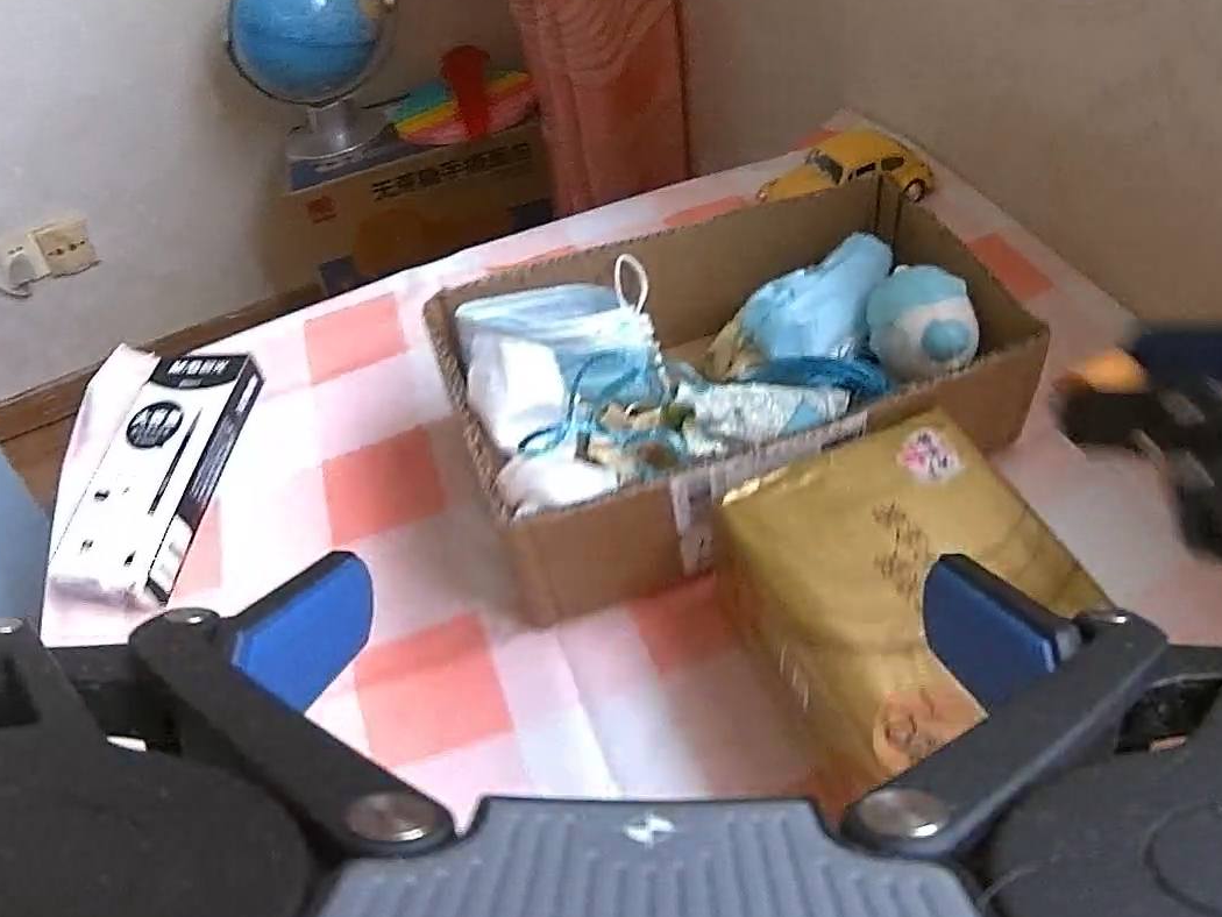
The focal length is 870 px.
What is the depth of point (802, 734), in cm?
27.2
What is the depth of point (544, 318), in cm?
36.0
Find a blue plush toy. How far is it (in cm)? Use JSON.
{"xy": [925, 333], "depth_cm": 33.3}
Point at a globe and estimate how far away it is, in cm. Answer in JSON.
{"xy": [311, 12], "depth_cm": 90.7}
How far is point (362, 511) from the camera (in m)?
0.372
